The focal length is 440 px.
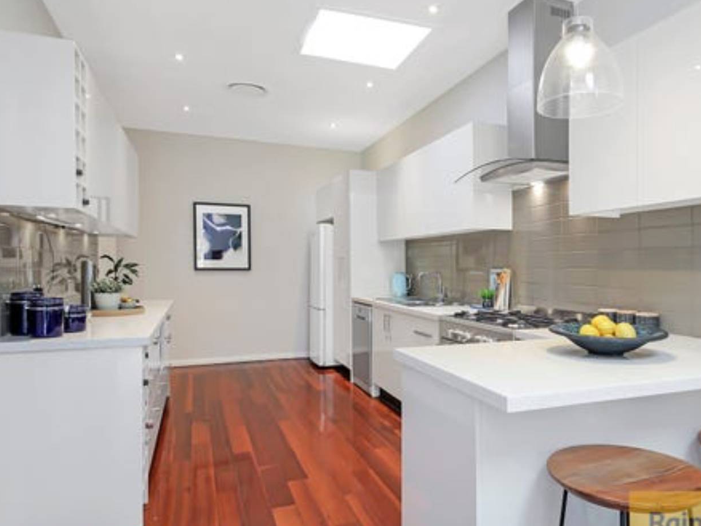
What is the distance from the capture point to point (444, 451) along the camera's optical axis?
1.40m

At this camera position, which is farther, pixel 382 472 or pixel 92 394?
pixel 382 472

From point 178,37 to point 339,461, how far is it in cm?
303

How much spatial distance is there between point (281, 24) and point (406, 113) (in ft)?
6.59

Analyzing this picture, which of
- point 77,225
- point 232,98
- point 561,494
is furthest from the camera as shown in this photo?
point 232,98

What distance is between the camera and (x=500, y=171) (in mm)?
2780

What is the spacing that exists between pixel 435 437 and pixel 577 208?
148cm

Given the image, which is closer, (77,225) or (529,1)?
(529,1)

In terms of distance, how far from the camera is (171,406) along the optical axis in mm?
3838

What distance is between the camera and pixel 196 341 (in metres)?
5.31

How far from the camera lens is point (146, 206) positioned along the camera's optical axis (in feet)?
16.9

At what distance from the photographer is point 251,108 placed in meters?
4.48

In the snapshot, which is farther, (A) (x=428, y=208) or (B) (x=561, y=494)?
(A) (x=428, y=208)

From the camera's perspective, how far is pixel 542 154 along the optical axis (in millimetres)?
2569

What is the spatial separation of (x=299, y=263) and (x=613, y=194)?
4177mm

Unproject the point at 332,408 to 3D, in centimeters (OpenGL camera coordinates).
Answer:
(-15, -122, -374)

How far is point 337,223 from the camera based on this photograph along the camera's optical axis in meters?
4.90

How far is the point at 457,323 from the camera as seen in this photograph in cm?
285

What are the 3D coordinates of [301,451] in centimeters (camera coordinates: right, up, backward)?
(-32, -123, -290)

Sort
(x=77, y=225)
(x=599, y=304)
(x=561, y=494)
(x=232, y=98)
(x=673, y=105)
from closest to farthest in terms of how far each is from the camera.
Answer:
1. (x=561, y=494)
2. (x=673, y=105)
3. (x=599, y=304)
4. (x=77, y=225)
5. (x=232, y=98)

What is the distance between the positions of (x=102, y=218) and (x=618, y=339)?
2.90 metres

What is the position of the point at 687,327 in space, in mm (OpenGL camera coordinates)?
(1585, -306, -2092)

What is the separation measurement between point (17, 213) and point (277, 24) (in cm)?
193
